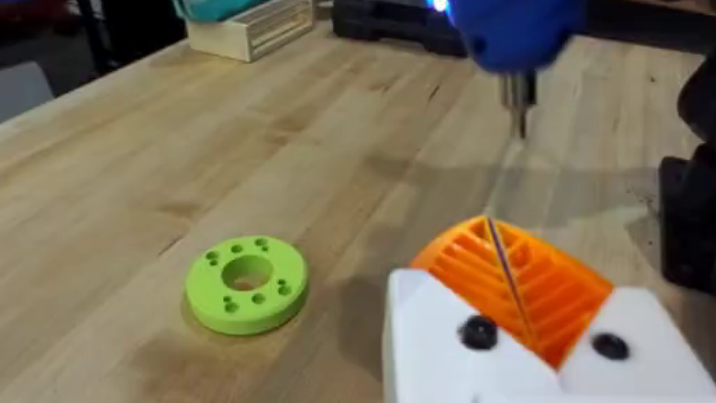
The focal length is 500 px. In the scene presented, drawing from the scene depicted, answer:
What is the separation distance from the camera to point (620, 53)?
0.823 meters

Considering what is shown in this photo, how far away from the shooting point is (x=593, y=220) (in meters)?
0.470

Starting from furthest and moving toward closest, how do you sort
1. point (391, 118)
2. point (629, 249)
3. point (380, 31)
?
1. point (380, 31)
2. point (391, 118)
3. point (629, 249)

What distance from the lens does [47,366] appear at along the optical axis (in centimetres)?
33.0

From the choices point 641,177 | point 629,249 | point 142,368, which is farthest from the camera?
point 641,177

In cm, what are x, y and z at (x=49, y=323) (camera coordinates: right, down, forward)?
(-21.8, 8.6, 35.8)

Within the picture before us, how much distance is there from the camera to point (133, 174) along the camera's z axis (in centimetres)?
51.2

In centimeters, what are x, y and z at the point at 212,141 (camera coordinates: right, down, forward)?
(-16.2, -6.7, 56.8)

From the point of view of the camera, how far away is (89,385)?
319 mm

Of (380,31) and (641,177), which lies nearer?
(641,177)

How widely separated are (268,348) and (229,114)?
35.6cm

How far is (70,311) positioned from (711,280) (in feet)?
1.617

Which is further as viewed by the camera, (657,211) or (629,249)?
(657,211)

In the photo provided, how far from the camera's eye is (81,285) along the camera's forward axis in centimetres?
38.7

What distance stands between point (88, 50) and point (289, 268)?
3071 millimetres

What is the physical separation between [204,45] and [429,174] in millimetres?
443

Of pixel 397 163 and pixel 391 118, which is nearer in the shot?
pixel 397 163

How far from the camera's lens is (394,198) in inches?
19.25

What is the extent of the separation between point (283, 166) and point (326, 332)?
223 mm

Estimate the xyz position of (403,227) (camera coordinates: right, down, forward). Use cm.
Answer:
(4.1, 2.3, 45.4)

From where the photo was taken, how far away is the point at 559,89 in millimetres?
706

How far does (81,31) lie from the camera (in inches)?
122.22

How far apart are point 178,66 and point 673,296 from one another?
666mm
